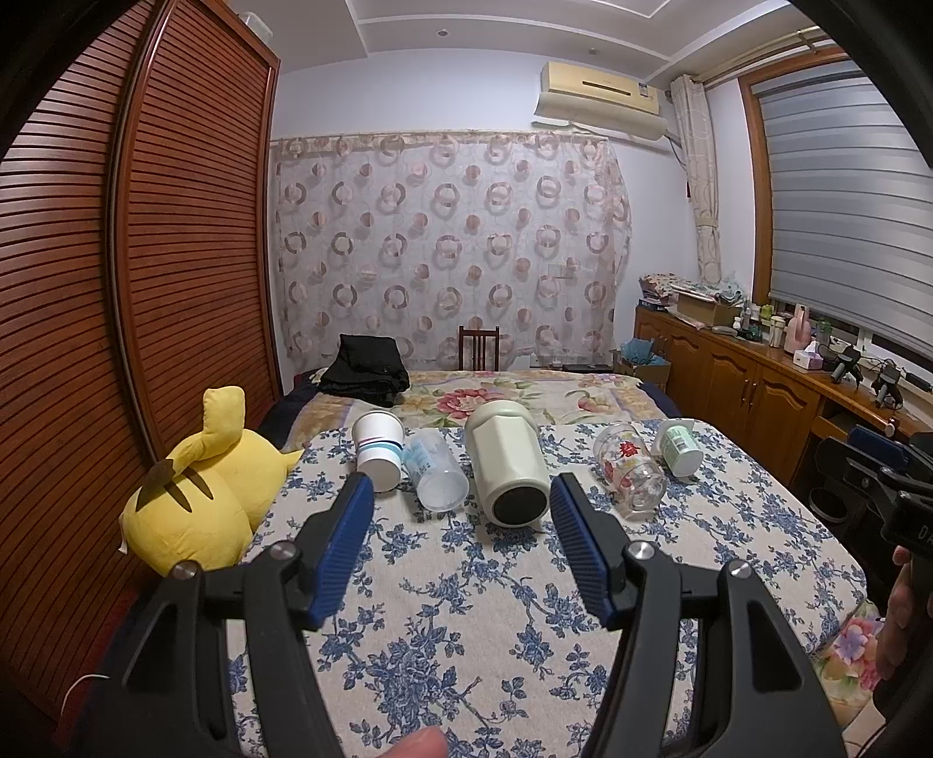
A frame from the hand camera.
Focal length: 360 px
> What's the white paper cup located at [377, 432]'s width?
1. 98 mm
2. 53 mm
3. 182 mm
2
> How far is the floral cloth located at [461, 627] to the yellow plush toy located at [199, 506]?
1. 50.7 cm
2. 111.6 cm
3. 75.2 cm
1
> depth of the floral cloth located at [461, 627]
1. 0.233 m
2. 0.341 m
1
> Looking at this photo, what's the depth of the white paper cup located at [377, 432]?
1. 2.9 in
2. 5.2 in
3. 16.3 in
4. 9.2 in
3
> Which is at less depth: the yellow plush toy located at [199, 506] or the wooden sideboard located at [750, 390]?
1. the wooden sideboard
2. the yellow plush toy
2
